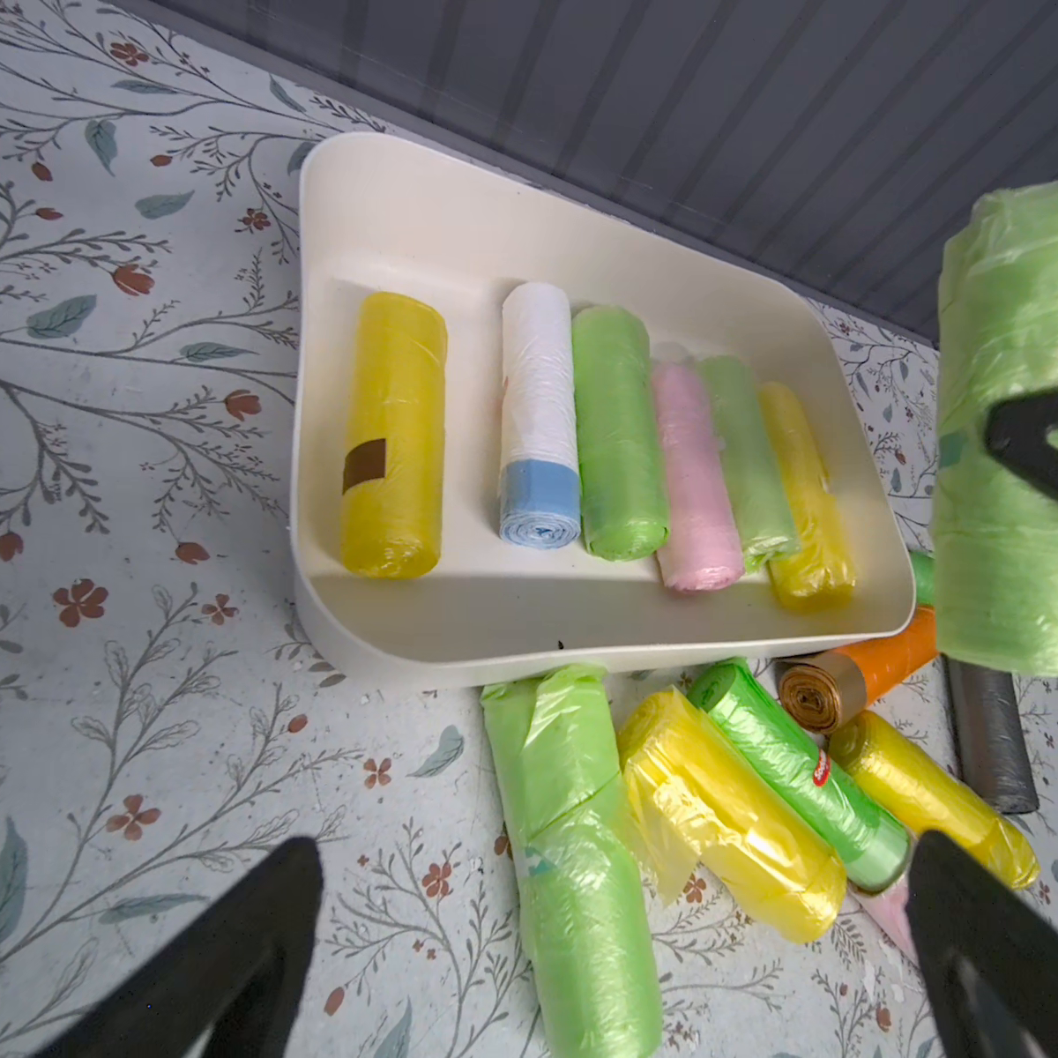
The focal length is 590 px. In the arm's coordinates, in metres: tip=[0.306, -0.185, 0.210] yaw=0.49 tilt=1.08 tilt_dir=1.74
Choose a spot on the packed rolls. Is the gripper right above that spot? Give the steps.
Packed rolls: at (689, 475)
Spot straight below the gripper: (372, 883)
Gap right in the image ≈ 0.137 m
Gap up in the image ≈ 0.201 m
Image right, in the arm's axes = (cos(yaw), sin(yaw)) = (cos(0.49), sin(0.49)) = (0.882, 0.471)
Image up, in the arm's axes = (-sin(yaw), cos(yaw)) = (-0.471, 0.882)
Move = gap right × image right + gap up × image up = 0.137 × (0.882, 0.471) + 0.201 × (-0.471, 0.882) = (0.026, 0.242) m
New position = tip + move = (0.306, -0.185) + (0.026, 0.242) = (0.332, 0.057) m
Length of the move = √(0.026² + 0.242²) = 0.243 m
Lined up (within 0.02 m)? 0.243 ≥ 0.02, so no
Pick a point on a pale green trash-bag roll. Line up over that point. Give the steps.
Pale green trash-bag roll: at (1036, 386)
Spot straight below the gripper: (372, 883)
Gap right in the image ≈ 0.116 m
Gap up in the image ≈ 0.114 m
Image right, in the arm's axes = (cos(yaw), sin(yaw)) = (cos(0.49), sin(0.49)) = (0.882, 0.471)
Image up, in the arm's axes = (-sin(yaw), cos(yaw)) = (-0.471, 0.882)
Move = gap right × image right + gap up × image up = 0.116 × (0.882, 0.471) + 0.114 × (-0.471, 0.882) = (0.049, 0.155) m
New position = tip + move = (0.306, -0.185) + (0.049, 0.155) = (0.355, -0.030) m
Length of the move = √(0.049² + 0.155²) = 0.163 m
Lined up before moving (within 0.02 m)? 0.163 ≥ 0.02, so no
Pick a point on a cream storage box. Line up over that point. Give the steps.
Cream storage box: at (425, 221)
Spot straight below the gripper: (372, 883)
Gap right in the image ≈ -0.039 m (measured parallel to the ground, though from here the point appears right of the landing spot)
Gap up in the image ≈ 0.310 m
Image right, in the arm's axes = (cos(yaw), sin(yaw)) = (cos(0.49), sin(0.49)) = (0.882, 0.471)
Image up, in the arm's axes = (-sin(yaw), cos(yaw)) = (-0.471, 0.882)
Move = gap right × image right + gap up × image up = -0.039 × (0.882, 0.471) + 0.310 × (-0.471, 0.882) = (-0.180, 0.255) m
New position = tip + move = (0.306, -0.185) + (-0.180, 0.255) = (0.126, 0.070) m
Length of the move = √((-0.180)² + 0.255²) = 0.312 m
Lined up before moving (within 0.02 m)? 0.312 ≥ 0.02, so no
